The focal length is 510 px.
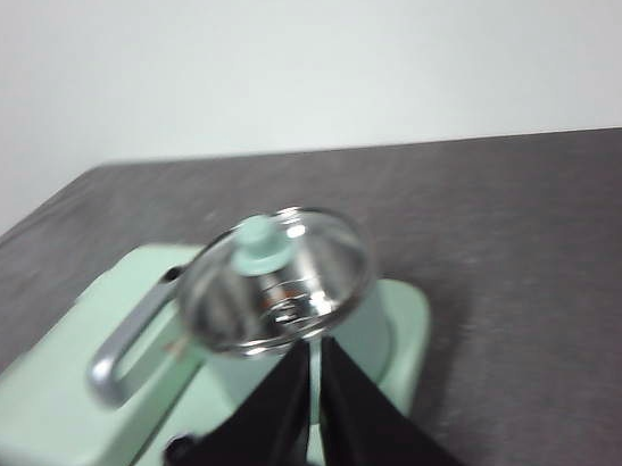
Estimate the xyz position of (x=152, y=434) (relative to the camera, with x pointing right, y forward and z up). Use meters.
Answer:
(-0.124, 0.406, -0.159)

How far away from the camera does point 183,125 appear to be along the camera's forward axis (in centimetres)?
96.0

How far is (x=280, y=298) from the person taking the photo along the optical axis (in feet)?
1.310

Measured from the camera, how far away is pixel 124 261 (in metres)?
0.569

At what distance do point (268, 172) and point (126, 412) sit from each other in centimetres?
52.4

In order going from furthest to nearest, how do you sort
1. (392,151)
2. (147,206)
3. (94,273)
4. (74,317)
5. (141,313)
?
(147,206), (392,151), (94,273), (74,317), (141,313)

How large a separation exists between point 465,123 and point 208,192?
1.381 feet

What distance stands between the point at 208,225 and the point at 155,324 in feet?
1.124

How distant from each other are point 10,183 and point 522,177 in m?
1.197

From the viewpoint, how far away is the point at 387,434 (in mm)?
79

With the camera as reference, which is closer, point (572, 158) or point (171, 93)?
point (572, 158)

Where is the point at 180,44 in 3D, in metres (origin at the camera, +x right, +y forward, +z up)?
(-0.217, 0.856, 0.313)

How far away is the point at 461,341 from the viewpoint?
1.535ft

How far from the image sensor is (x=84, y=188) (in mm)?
1017

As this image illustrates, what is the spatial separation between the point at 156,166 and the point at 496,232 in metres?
0.681

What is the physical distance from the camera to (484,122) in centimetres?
73.9

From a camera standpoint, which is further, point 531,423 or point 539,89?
point 539,89

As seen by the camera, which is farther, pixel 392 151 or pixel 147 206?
pixel 147 206

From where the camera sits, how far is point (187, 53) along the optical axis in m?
0.862

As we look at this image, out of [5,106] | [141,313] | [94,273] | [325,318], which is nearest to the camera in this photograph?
[325,318]

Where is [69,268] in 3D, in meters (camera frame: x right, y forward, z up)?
(-0.361, 0.772, -0.054)

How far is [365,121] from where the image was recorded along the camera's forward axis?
81.3cm

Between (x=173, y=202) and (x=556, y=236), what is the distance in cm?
58.4
